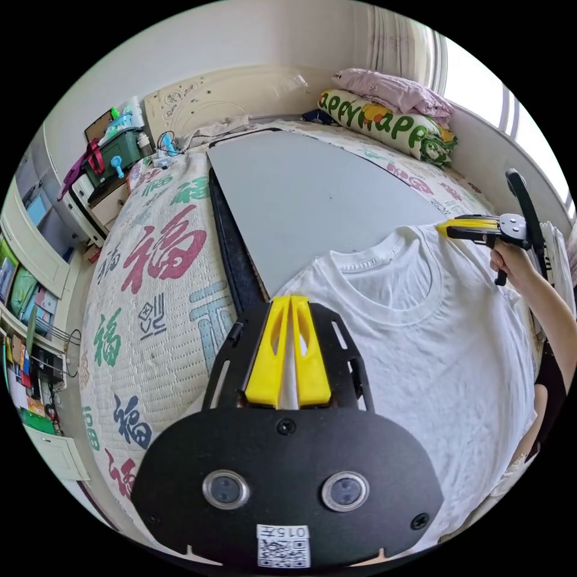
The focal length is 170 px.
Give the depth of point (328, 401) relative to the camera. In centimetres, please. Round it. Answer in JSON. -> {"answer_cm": 6}
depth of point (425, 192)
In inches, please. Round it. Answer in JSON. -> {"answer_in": 17}
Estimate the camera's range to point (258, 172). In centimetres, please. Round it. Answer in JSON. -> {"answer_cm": 42}
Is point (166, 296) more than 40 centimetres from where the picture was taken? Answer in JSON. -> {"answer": false}
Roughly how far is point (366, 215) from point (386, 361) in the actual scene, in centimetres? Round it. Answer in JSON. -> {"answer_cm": 28}
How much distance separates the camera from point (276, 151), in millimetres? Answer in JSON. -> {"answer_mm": 524}
